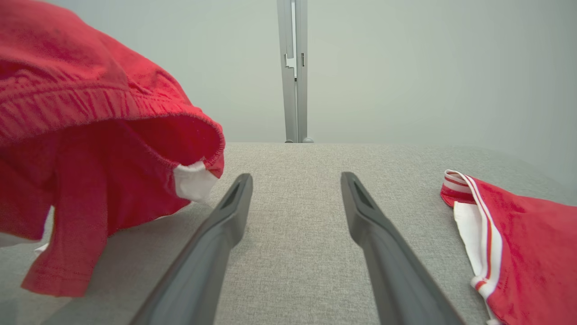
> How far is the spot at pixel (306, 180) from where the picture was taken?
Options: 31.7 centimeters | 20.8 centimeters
31.7 centimeters
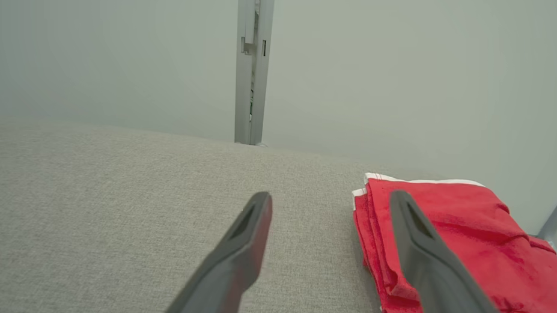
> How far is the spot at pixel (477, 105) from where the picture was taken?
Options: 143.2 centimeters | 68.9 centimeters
68.9 centimeters
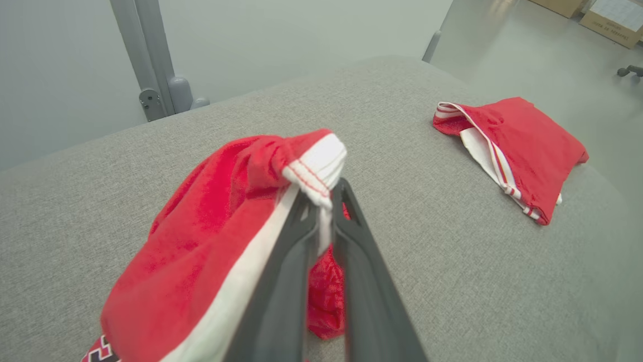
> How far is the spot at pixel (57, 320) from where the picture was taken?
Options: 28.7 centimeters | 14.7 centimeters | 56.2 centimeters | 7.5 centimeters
14.7 centimeters
